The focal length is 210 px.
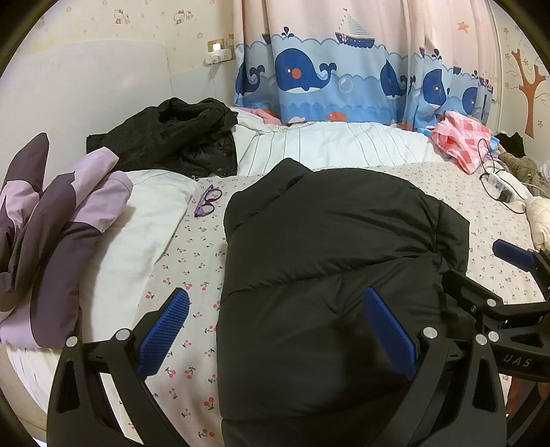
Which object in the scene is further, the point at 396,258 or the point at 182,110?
the point at 182,110

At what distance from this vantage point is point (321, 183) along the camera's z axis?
226 millimetres

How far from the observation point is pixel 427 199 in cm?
19.6

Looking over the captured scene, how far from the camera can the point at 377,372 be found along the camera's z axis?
100 mm

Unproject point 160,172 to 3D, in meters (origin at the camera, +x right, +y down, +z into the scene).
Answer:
(-0.325, -0.174, 0.546)

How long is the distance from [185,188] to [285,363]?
52.0 centimetres

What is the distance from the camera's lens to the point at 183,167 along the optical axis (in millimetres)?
611

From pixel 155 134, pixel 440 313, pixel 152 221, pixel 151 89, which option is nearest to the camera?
pixel 440 313

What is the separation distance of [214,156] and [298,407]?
683 millimetres

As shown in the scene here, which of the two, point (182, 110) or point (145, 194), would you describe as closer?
point (145, 194)

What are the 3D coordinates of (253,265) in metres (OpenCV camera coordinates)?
(-0.017, 0.033, 0.200)

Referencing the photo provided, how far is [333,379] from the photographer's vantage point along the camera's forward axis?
107 millimetres

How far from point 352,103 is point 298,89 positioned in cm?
27.3

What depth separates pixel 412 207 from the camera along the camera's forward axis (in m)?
0.187

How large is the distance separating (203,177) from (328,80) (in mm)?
734

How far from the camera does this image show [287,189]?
25.4 centimetres

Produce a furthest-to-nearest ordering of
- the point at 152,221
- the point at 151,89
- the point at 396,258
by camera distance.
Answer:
the point at 151,89 → the point at 152,221 → the point at 396,258

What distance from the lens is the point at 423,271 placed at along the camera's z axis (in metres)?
0.139

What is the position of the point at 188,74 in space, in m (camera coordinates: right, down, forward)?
(-0.462, -0.878, 0.876)

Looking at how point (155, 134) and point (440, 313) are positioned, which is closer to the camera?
point (440, 313)

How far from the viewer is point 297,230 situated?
0.662ft

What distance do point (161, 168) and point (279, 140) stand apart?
45.7 cm

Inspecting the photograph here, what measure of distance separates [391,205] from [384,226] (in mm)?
27
